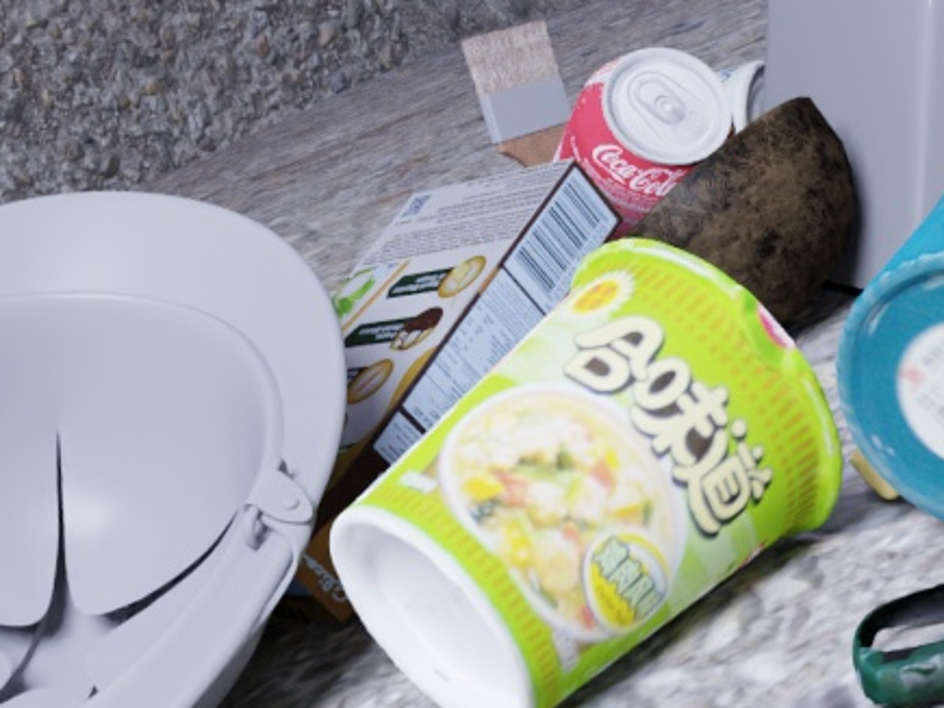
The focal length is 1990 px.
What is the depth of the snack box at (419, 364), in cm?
71.0
